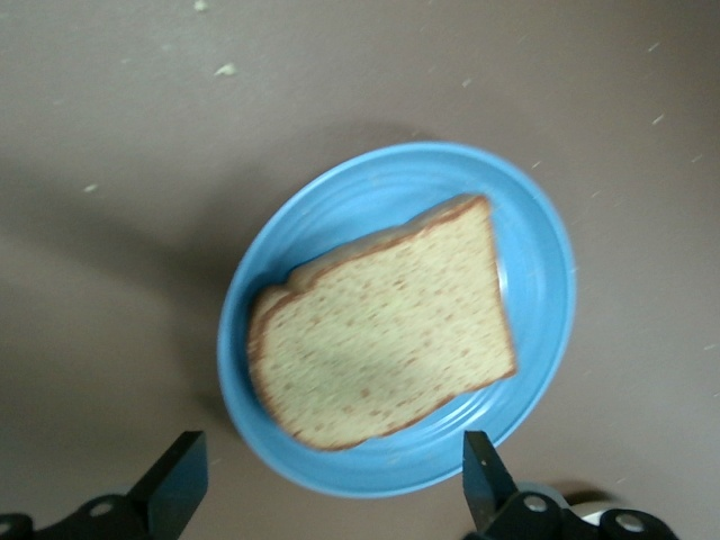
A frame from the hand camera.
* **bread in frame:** Yes
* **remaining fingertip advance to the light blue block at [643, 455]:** Light blue block not visible
